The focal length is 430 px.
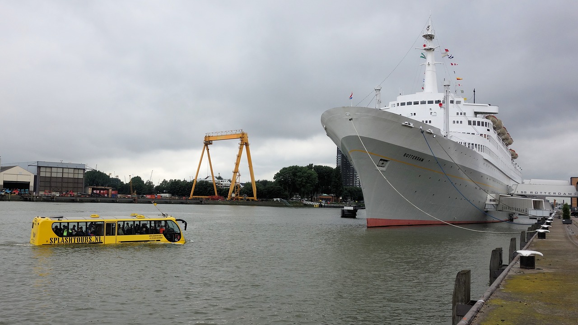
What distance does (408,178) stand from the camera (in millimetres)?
29812

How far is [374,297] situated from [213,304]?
4494mm

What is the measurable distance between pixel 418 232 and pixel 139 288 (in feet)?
72.1

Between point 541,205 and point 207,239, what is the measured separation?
29.9 metres

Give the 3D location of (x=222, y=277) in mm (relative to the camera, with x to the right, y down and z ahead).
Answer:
(-2288, 3990, 14859)

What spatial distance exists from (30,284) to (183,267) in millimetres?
5180

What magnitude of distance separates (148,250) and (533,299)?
55.3 ft

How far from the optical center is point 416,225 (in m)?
32.9

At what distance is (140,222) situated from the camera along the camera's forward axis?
2233cm

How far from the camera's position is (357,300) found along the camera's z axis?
11914 mm

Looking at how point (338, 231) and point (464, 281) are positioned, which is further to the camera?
point (338, 231)

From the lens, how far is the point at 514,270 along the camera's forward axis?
36.3 feet

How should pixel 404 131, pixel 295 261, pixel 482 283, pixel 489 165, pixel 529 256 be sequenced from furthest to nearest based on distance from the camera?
pixel 489 165
pixel 404 131
pixel 295 261
pixel 482 283
pixel 529 256

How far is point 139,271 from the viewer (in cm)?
1557

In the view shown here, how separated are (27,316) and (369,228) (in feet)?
84.7

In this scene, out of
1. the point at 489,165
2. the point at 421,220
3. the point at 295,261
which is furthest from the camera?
the point at 489,165

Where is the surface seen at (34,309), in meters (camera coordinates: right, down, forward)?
(-6.26, 3.62, 10.58)

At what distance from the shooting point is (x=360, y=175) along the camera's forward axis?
31047mm

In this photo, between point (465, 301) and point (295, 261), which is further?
point (295, 261)

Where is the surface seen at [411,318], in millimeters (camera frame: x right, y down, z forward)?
(2918, 3724, 10227)

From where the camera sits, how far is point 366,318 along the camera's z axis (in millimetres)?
10359

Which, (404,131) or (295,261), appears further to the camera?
(404,131)

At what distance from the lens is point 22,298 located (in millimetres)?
11555
